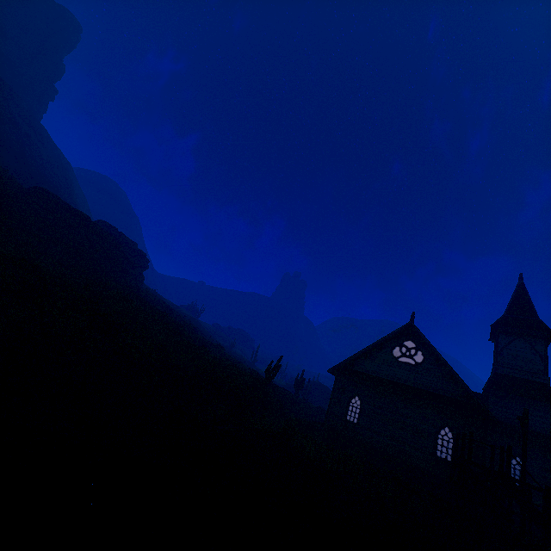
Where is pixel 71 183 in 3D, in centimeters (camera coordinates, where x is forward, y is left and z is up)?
(5409, 4015, 1800)

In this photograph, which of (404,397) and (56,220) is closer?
(404,397)

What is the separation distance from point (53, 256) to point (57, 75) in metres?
57.1

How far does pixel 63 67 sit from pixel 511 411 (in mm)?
89613

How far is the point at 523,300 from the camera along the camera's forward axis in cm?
2508

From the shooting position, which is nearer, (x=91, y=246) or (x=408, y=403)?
(x=408, y=403)

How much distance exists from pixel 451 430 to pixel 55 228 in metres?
35.5

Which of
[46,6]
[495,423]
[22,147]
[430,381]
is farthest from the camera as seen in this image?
[46,6]

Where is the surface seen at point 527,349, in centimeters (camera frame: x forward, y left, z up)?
(2258, -2064, -610)

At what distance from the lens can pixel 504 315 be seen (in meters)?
24.8

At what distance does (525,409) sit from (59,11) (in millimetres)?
92539

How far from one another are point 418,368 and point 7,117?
6427 centimetres

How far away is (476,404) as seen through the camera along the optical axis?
17.6m

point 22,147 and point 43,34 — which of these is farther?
point 43,34

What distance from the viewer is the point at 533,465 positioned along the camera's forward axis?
19.1m

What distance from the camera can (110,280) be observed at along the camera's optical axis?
27359 mm

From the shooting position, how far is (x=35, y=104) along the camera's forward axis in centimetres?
5338

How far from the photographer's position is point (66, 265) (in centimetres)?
2362

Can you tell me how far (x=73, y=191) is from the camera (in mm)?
54281

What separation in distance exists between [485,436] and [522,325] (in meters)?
11.9

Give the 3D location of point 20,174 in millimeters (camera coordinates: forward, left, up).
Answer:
(38062, 35267, 13976)

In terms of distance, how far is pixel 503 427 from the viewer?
20531mm

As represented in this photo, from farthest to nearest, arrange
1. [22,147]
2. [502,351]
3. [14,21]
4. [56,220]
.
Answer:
[14,21]
[22,147]
[56,220]
[502,351]
